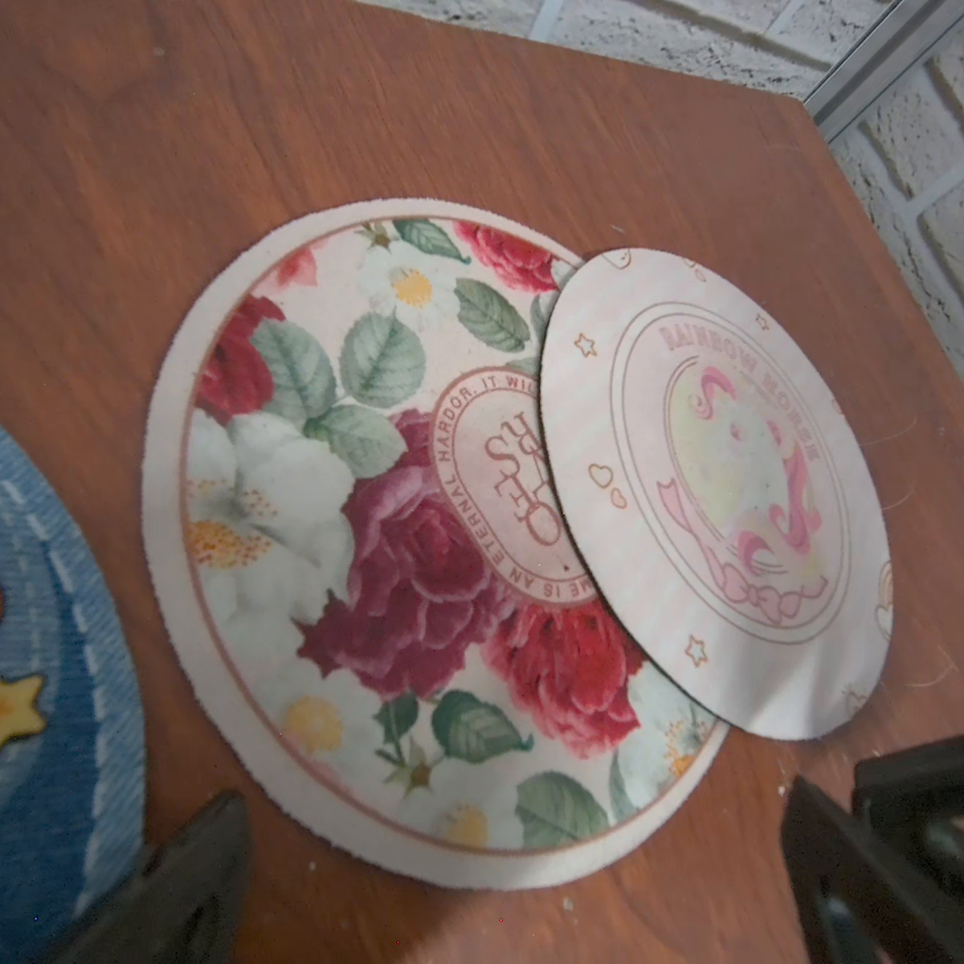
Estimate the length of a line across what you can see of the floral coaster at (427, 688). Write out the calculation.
Real size ≈ 16.3 cm
Opposite edges: (299, 219), (515, 888)
Size in pixels = √((515 - 299)² + (888 - 219)²) = 703 px
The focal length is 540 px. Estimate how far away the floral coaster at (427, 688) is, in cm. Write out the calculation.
Distance from the camera = focal length · real size / size in pixels = 540 · 16.3 / 703 = 12.5 cm
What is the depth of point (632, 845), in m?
0.135
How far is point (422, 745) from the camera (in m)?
0.118
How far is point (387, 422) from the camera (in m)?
0.139
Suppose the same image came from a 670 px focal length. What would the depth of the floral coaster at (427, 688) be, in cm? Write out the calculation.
Distance from the camera = focal length · real size / size in pixels = 670 · 16.3 / 703 = 15.5 cm
